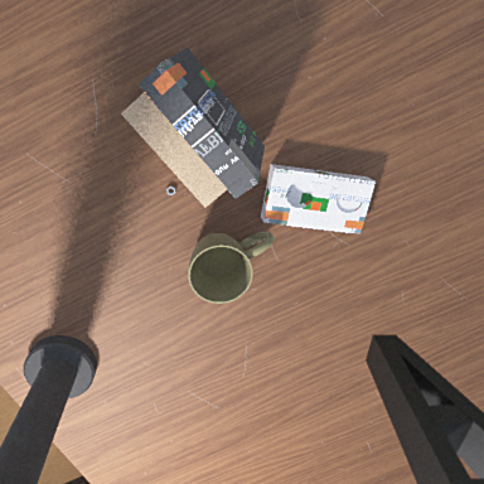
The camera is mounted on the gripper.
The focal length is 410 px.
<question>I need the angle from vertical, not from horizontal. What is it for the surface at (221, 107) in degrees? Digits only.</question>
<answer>17</answer>
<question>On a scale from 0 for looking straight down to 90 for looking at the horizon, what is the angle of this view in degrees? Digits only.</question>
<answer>23</answer>
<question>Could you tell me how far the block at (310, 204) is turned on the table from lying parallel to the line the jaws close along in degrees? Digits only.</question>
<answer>8</answer>
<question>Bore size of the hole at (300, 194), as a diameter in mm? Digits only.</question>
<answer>32</answer>
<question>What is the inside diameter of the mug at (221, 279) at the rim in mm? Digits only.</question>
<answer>68</answer>
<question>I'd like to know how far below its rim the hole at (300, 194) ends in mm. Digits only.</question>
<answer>14</answer>
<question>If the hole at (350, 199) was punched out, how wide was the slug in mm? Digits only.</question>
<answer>32</answer>
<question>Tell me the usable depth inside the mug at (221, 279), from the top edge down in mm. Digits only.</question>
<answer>53</answer>
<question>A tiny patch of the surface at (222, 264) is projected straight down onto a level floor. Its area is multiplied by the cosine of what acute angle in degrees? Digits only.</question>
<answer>0</answer>
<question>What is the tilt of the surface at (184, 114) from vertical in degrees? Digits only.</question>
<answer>73</answer>
